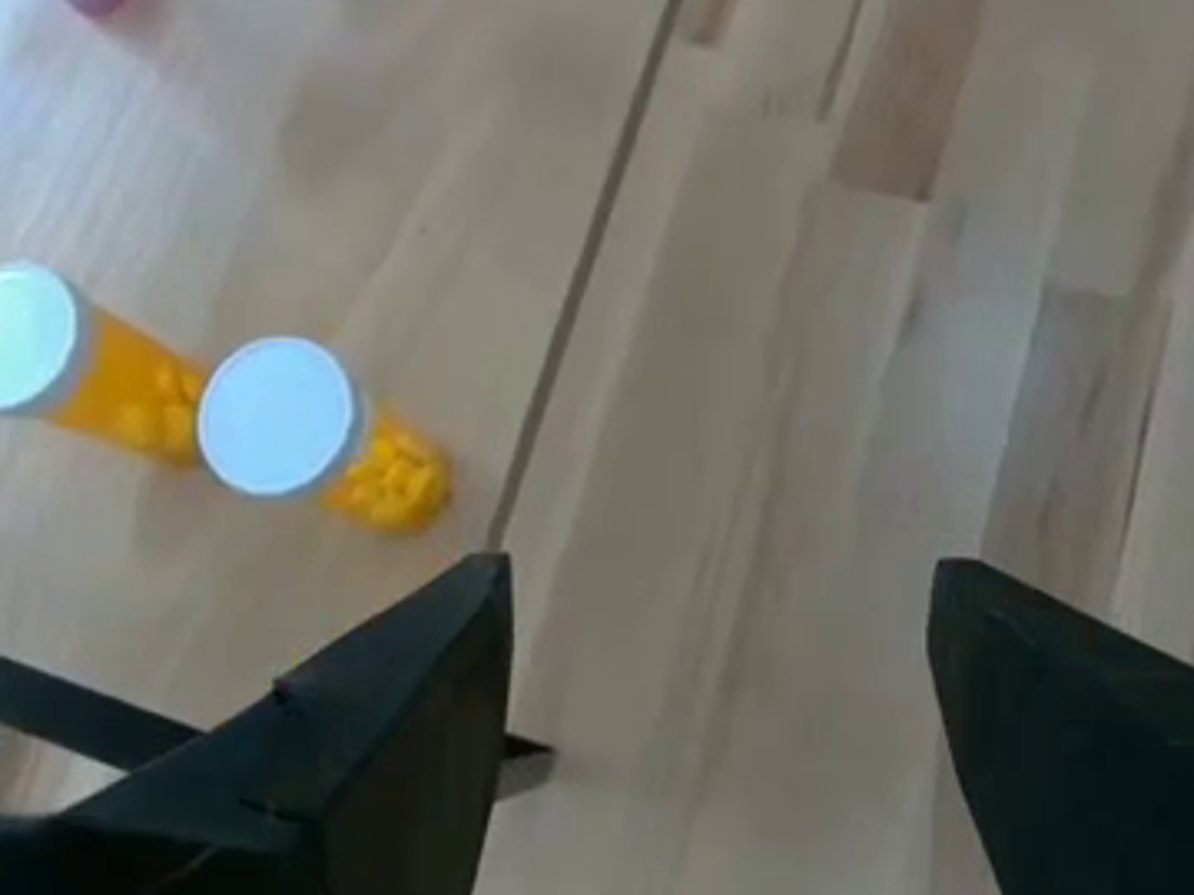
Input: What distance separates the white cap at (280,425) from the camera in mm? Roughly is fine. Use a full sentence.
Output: Measured from the camera, the white cap at (280,425) is 170 millimetres away.
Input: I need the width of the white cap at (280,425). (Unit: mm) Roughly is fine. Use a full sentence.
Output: Measured across, the white cap at (280,425) comes to 27 millimetres.
